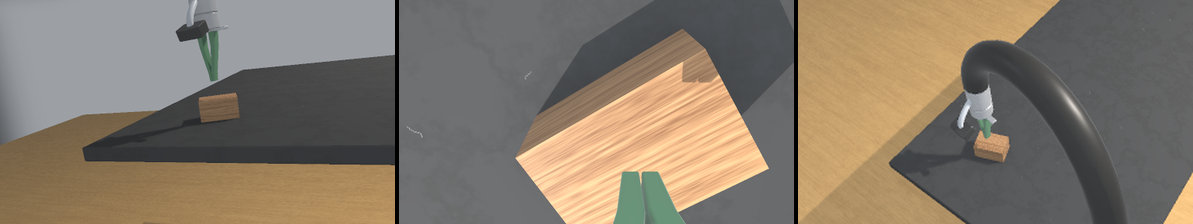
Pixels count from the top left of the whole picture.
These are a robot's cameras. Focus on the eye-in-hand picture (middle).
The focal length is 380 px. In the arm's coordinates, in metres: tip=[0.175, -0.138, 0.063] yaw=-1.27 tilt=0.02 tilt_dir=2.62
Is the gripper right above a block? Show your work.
Block: at (640, 132)
Going straight down, the gripper lands at: (632, 140)
Gap right in the image ≈ 0.003 m
Gap up in the image ≈ 0.003 m
Image right, in the arm's axes = (cos(yaw), sin(yaw)) = (cos(-1.27), sin(-1.27)) = (0.296, -0.955)
Image up, in the arm's axes = (-sin(yaw), cos(yaw)) = (0.955, 0.296)
Move = gap right × image right + gap up × image up = 0.003 × (0.296, -0.955) + 0.003 × (0.955, 0.296) = (0.004, -0.002) m
Goal = tip + move = (0.175, -0.138) + (0.004, -0.002) = (0.179, -0.140) m
Length of the move = √(0.004² + (-0.002)²) = 0.004 m
Lined up (within 0.02 m)? 0.004 < 0.02, so yes
